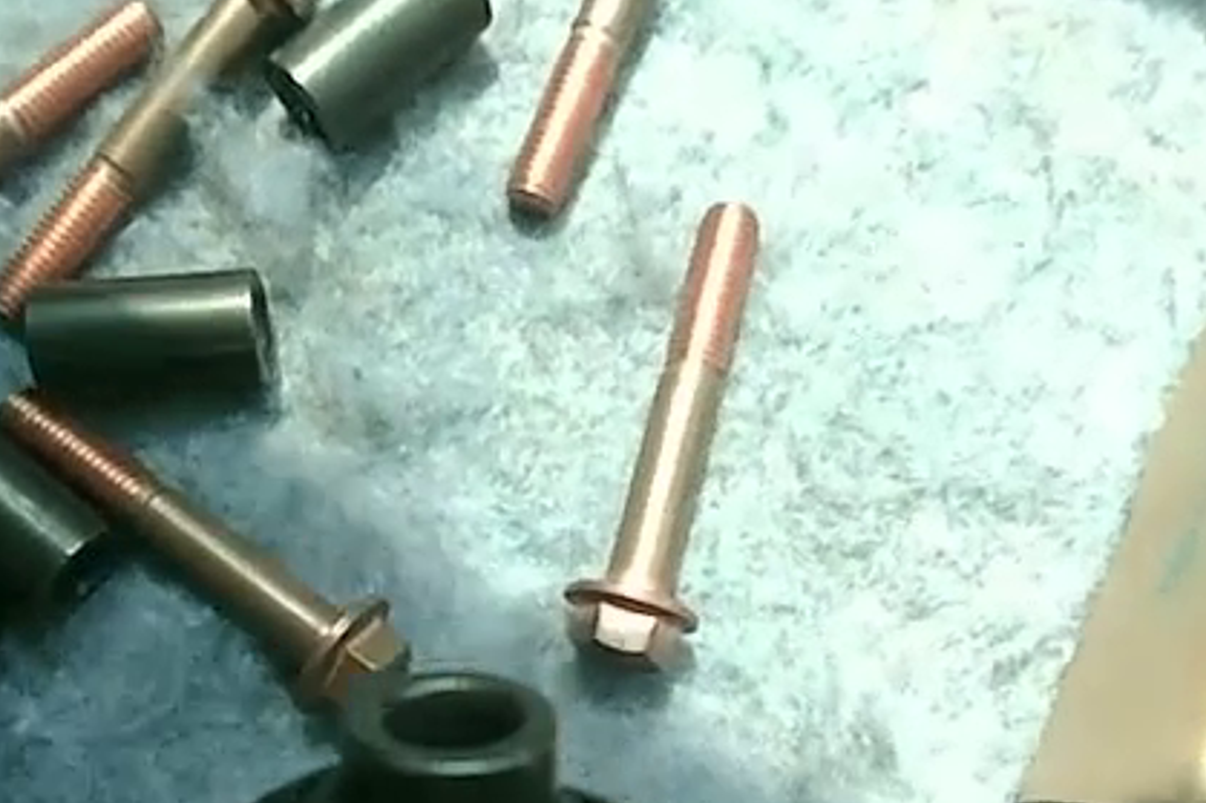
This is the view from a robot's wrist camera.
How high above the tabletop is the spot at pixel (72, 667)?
0.0 centimeters
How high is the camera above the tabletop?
19.7 centimeters
